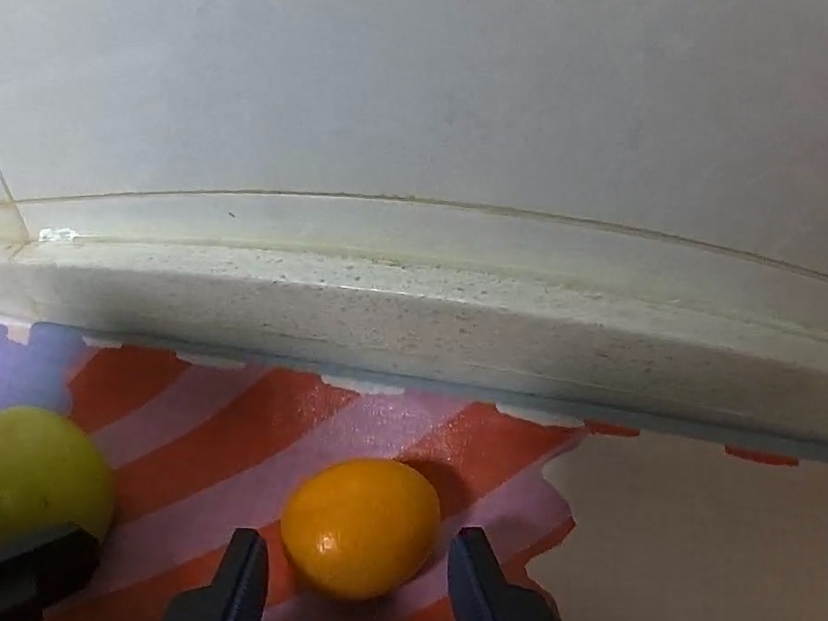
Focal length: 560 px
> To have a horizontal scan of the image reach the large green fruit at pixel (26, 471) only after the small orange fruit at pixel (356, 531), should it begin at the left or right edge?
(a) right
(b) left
(a) right
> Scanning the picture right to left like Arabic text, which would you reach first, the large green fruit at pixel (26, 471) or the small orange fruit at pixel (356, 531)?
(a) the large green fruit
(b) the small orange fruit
(b) the small orange fruit
